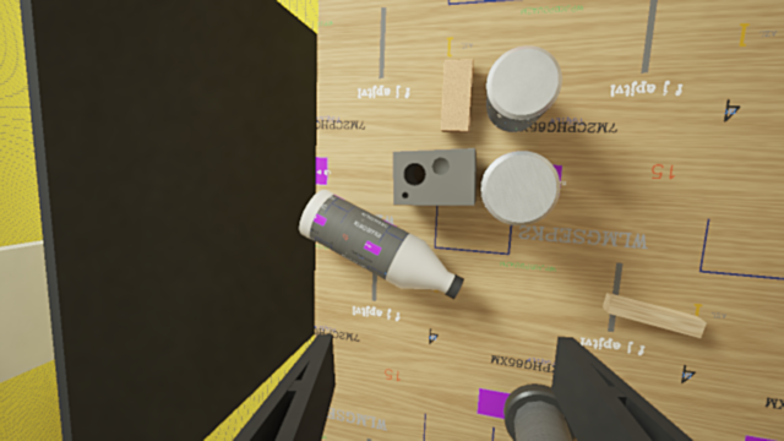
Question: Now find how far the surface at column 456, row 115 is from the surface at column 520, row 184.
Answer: 13.7 cm.

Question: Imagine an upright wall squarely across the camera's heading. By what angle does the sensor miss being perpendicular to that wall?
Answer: 16 deg.

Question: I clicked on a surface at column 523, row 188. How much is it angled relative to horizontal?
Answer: 0 deg.

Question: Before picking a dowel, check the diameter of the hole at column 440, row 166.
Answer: 2.0 cm.

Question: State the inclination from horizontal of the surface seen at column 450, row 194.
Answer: 0 deg.

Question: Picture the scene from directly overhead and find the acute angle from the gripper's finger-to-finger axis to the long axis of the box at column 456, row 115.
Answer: 87 deg.

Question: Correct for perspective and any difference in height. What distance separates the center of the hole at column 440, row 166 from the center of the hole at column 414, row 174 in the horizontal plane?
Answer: 3.2 cm.

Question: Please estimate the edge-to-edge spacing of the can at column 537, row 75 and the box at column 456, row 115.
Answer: 1.9 cm.

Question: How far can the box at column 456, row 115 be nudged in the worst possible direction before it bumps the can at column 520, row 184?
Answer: 4.9 cm.

